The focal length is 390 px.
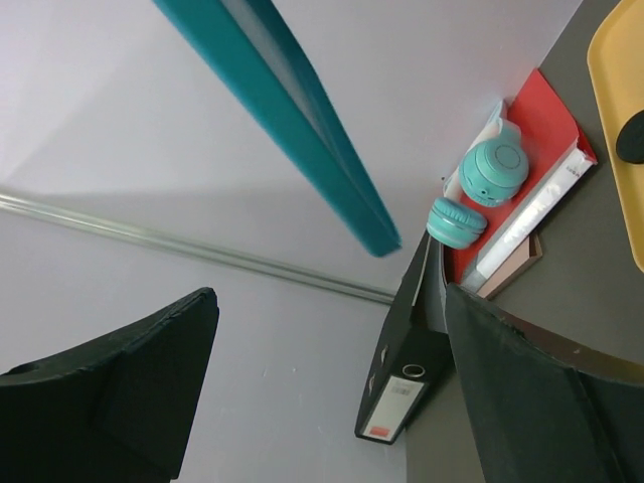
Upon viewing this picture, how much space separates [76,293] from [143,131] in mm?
348

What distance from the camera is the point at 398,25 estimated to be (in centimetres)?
53.7

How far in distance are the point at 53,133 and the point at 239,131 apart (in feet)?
1.181

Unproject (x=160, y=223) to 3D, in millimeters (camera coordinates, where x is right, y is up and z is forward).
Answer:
(-368, 41, 865)

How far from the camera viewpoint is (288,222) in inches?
32.42

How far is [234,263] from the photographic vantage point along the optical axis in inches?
35.13

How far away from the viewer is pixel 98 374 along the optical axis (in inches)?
2.90

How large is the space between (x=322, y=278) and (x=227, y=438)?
1.271ft

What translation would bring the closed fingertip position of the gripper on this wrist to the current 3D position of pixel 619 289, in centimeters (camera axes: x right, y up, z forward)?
(24.1, -2.0, 17.3)

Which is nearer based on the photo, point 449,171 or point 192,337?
point 192,337

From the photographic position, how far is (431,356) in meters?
0.518

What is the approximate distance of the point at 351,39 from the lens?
558 millimetres

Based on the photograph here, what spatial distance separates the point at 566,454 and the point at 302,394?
727 mm

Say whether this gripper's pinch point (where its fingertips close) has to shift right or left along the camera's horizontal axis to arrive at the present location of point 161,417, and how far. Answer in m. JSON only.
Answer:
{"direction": "left", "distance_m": 0.044}

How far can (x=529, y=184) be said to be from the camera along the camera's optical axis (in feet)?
1.553

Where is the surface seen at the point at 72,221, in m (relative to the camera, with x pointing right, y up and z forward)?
(-0.564, 0.045, 0.864)

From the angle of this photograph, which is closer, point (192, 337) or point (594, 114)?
point (192, 337)

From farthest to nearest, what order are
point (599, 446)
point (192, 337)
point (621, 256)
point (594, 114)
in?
point (594, 114), point (621, 256), point (192, 337), point (599, 446)

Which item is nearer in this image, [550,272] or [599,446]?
[599,446]

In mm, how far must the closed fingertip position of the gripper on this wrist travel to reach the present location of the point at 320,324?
727

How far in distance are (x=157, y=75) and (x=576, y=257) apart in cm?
63.4

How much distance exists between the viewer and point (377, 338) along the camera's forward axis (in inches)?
34.27

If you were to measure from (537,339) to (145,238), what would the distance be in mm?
904

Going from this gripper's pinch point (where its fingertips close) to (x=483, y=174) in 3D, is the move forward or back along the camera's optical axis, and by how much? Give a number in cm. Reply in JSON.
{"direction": "forward", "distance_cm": 32.2}

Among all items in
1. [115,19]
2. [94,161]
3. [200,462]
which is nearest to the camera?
[115,19]

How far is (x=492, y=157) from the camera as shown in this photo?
46.9 centimetres

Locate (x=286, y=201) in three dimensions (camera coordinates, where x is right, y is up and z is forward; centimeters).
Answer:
(-8.1, 8.0, 78.4)
